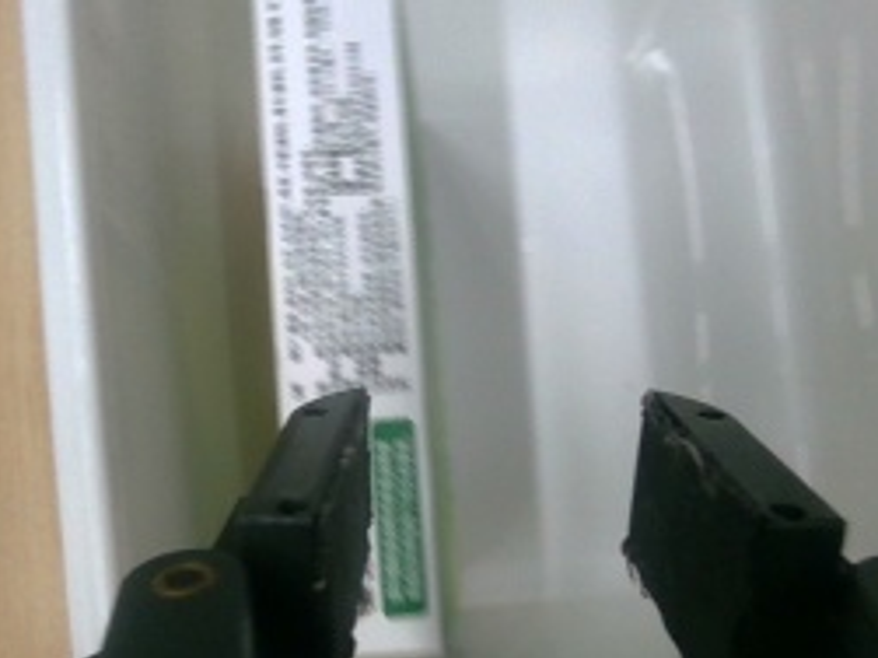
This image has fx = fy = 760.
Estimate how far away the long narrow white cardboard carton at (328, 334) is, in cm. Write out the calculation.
Actual size ≈ 2.7 cm
Edges: (276, 338), (422, 327)
Size in the image = sqrt((422 - 276)^2 + (338 - 327)^2) = 146 px
Depth = focal length * actual size / size in the image = 760 * 2.7 / 146 = 14.1 cm
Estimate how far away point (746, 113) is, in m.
0.241
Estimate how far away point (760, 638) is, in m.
0.076
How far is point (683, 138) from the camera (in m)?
0.241
